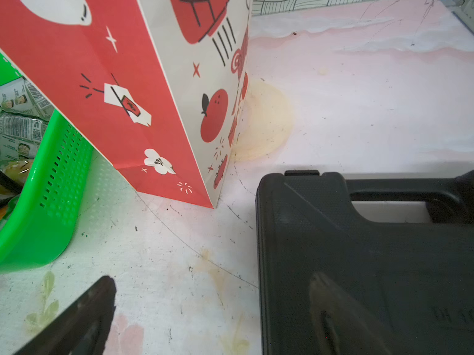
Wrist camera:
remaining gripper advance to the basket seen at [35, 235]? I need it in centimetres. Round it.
8 cm
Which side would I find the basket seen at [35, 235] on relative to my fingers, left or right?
left
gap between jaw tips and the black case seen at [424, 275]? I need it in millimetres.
139 mm
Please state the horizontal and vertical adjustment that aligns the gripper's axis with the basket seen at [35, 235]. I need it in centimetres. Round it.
16 cm to the left, 5 cm down
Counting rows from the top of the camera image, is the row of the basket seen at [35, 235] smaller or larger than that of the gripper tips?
smaller
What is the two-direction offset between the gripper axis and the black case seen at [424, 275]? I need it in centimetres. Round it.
13 cm to the right, 3 cm down
